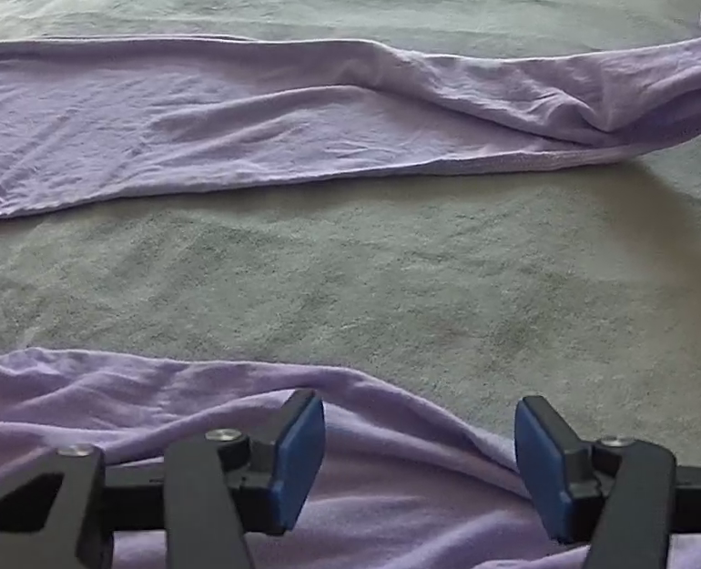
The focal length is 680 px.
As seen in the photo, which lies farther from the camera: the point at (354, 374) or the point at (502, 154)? the point at (502, 154)
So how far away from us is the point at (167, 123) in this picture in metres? 0.330 metres
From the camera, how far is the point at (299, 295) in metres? 0.248 metres
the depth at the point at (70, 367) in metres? 0.227 metres
